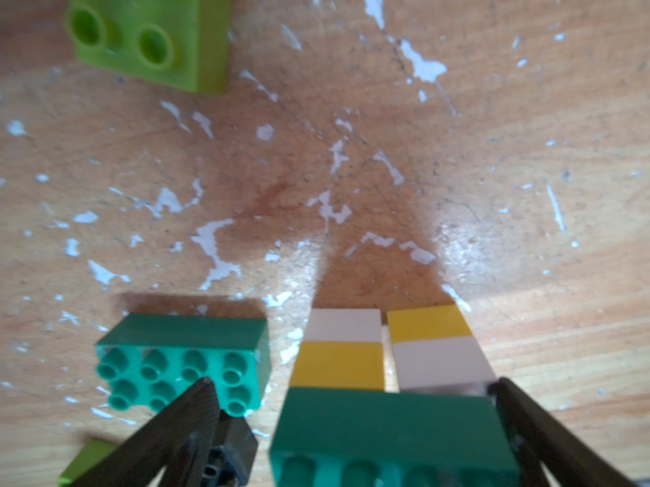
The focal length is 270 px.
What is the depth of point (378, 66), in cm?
9.0
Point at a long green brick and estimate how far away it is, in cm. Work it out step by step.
Pixel: (352, 438)
Edges: (274, 437), (505, 437)
Span in the image = 505 − 274 = 231 px
True span ≈ 5.9 cm
Depth = focal length × true span / span in the image = 270 × 5.9 / 231 = 6.9 cm
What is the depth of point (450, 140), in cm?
9.8
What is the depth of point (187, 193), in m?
0.105
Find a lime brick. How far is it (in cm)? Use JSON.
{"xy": [159, 41], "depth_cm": 7.3}
